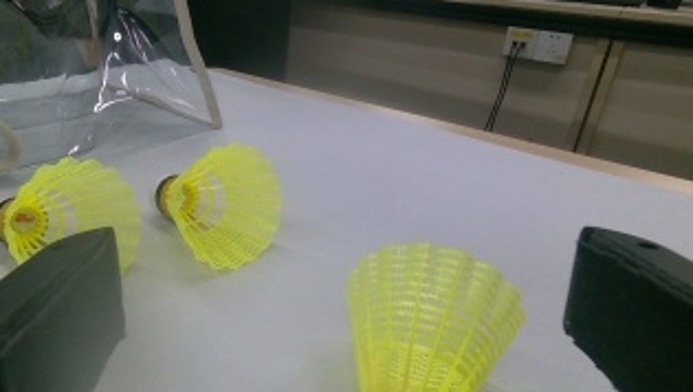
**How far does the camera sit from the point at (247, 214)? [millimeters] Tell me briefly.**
Close to 264 mm.

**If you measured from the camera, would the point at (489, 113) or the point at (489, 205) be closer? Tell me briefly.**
That's the point at (489, 205).

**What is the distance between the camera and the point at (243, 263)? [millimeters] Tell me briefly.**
252 mm.

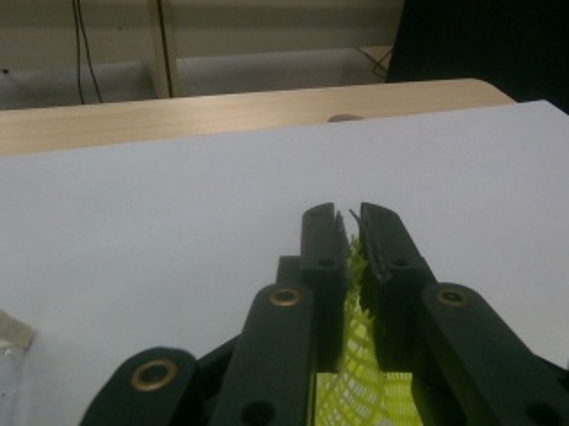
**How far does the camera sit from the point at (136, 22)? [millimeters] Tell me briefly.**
Close to 1251 mm.

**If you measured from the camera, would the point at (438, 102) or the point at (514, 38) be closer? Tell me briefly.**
That's the point at (438, 102).

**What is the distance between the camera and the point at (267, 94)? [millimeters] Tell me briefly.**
426 mm.

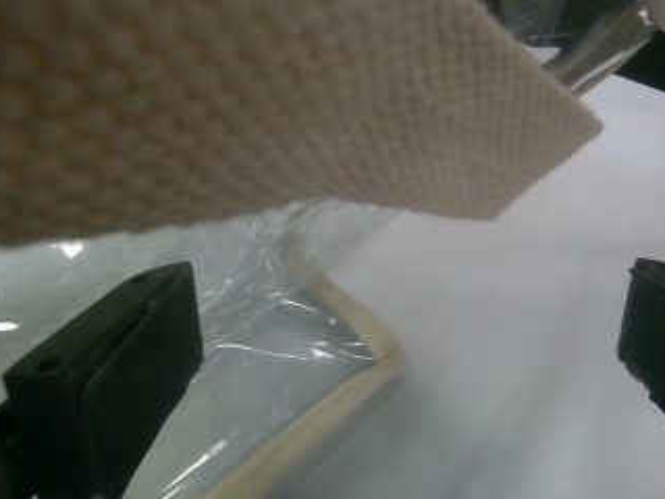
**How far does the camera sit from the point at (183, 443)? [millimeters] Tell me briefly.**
Close to 134 mm.

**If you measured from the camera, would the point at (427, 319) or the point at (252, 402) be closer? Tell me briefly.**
That's the point at (252, 402).

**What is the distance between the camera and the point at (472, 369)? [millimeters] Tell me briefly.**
171 mm.

